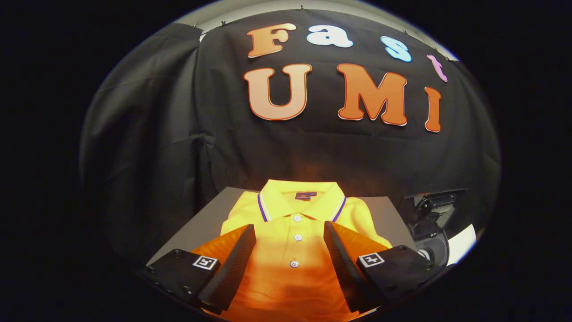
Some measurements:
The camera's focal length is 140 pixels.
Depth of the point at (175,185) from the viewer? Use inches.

~20.3 in

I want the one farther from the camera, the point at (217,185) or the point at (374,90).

the point at (217,185)

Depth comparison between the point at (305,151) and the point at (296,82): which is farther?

the point at (305,151)

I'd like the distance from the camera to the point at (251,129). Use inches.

~26.9 in

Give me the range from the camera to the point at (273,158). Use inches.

~28.8 in

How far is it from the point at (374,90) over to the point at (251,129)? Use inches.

~25.6 in

